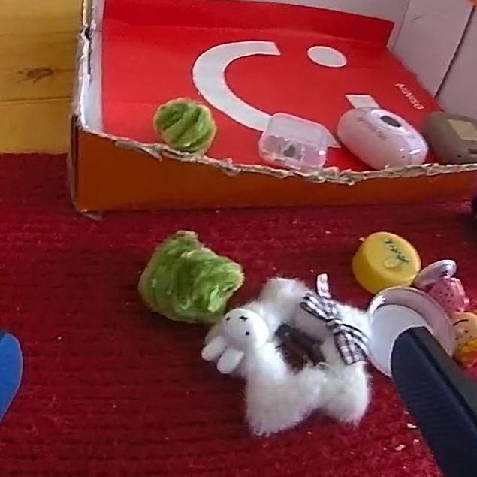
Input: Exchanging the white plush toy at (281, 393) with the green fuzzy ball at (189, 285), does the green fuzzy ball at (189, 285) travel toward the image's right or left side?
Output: Right
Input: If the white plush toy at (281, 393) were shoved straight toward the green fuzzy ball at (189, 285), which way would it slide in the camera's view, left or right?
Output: Left
